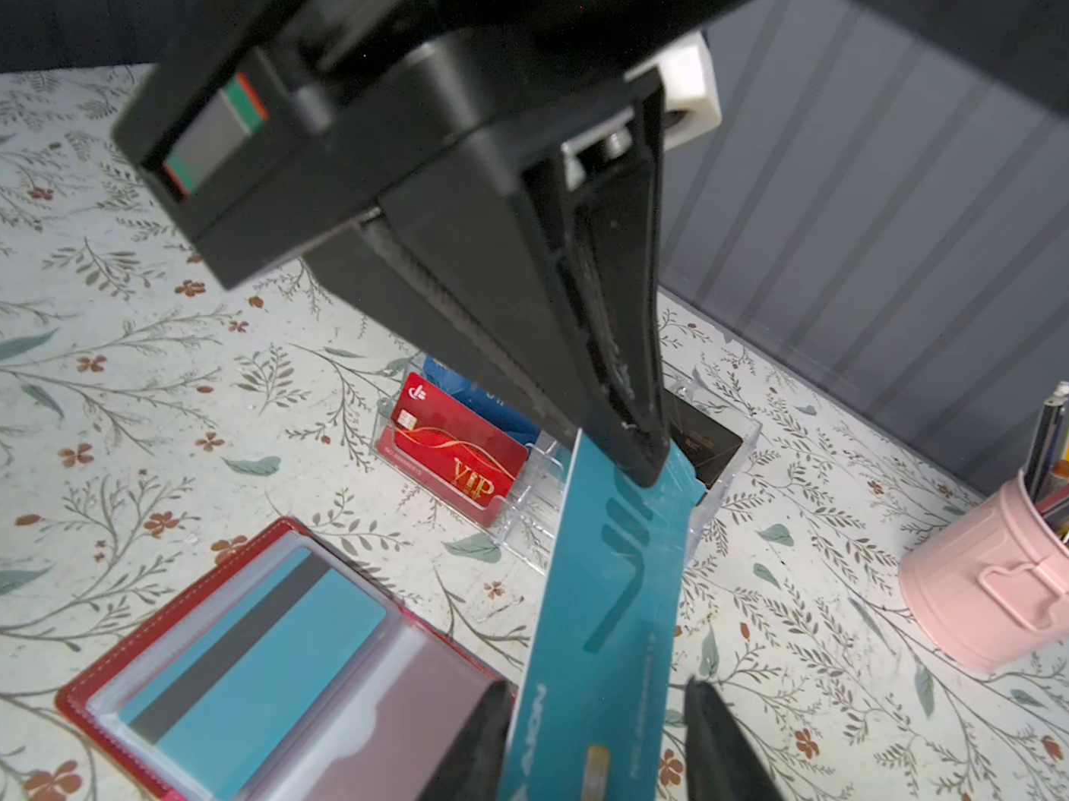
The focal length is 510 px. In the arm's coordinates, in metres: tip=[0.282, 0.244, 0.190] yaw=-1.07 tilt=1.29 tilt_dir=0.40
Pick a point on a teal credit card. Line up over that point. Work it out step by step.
Teal credit card: at (576, 789)
Where the gripper would land: (596, 711)
Gap right in the image ≈ -0.003 m
Gap up in the image ≈ -0.011 m
Image right, in the arm's axes = (cos(yaw), sin(yaw)) = (cos(-1.07), sin(-1.07)) = (0.480, -0.877)
Image up, in the arm's axes = (-sin(yaw), cos(yaw)) = (0.877, 0.480)
Move = gap right × image right + gap up × image up = -0.003 × (0.480, -0.877) + (-0.011) × (0.877, 0.480) = (-0.011, -0.003) m
New position = tip + move = (0.282, 0.244) + (-0.011, -0.003) = (0.271, 0.241) m
Distance to move = √((-0.011)² + (-0.003)²) = 0.011 m
Lined up already (within 0.02 m)? 0.011 < 0.02, so yes
